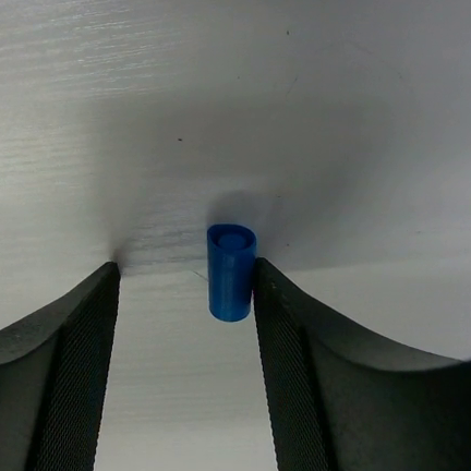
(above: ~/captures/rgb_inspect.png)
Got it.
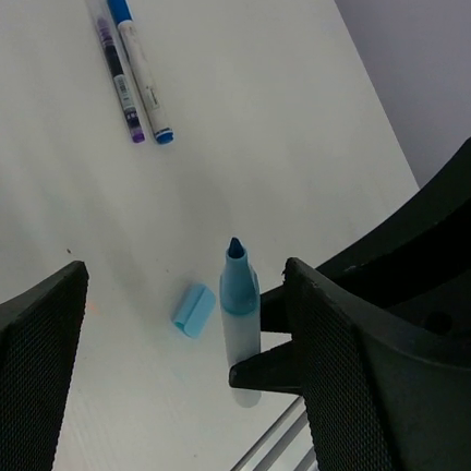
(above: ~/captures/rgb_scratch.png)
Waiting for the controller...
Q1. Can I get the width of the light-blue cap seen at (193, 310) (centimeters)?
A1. 2.4cm

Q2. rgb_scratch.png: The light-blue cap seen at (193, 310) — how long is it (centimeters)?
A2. 4.1cm

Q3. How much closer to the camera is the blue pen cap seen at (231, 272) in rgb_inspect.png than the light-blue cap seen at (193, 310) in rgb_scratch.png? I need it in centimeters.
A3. 19.6cm

